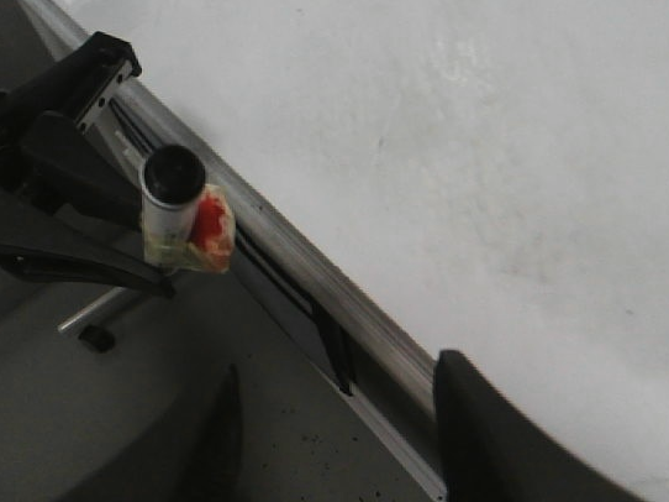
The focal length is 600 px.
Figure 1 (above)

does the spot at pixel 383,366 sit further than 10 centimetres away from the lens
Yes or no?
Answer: Yes.
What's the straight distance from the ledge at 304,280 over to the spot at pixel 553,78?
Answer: ~14.6 centimetres.
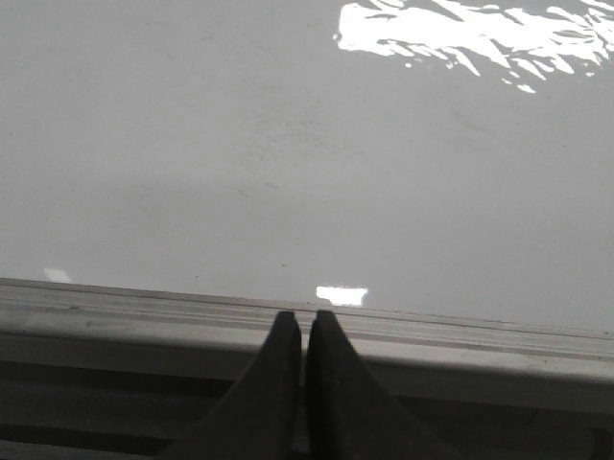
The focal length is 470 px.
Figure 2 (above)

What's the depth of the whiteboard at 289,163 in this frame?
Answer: ~19.0 centimetres.
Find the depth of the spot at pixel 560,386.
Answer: ~15.3 centimetres.
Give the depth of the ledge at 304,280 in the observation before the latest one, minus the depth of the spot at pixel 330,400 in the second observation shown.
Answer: 22.3 centimetres.
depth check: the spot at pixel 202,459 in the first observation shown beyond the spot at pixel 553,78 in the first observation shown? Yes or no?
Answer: No.
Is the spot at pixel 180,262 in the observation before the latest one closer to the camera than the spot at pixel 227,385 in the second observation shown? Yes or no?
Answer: No.
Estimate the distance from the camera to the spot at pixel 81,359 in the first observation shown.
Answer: ~132.4 centimetres.
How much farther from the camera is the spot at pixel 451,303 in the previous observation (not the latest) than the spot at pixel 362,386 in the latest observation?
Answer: 17.2 centimetres.
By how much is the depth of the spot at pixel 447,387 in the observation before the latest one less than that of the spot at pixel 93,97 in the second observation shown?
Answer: 9.5 centimetres.
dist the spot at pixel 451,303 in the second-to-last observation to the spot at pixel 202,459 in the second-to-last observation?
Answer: ~18.2 centimetres.
